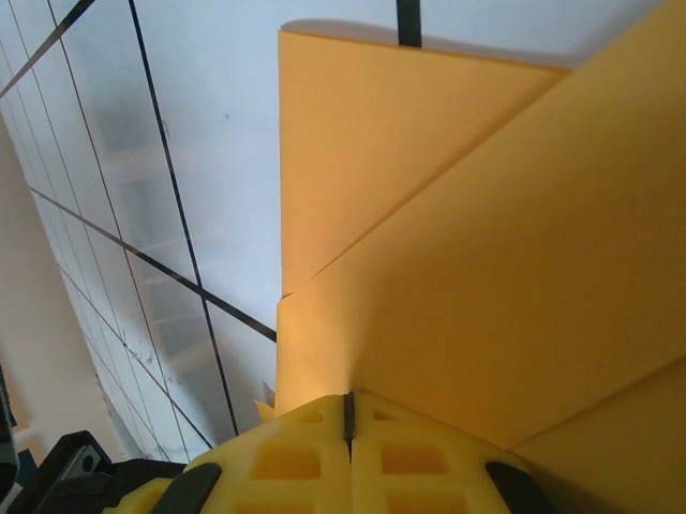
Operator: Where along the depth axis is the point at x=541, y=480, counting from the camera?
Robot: 63 millimetres
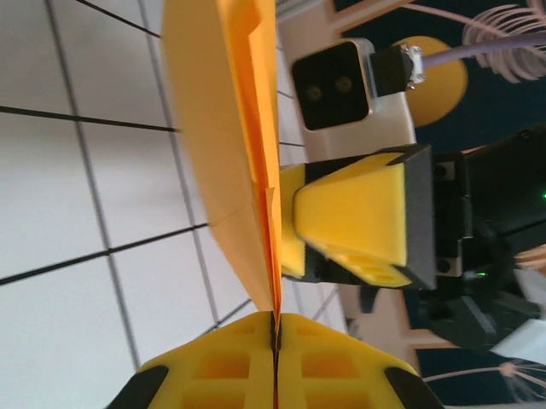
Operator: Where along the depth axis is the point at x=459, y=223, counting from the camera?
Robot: 155 millimetres
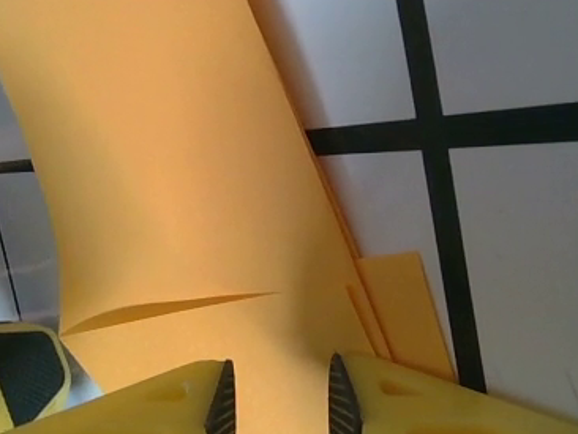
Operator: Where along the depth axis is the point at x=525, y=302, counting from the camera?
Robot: 74 millimetres
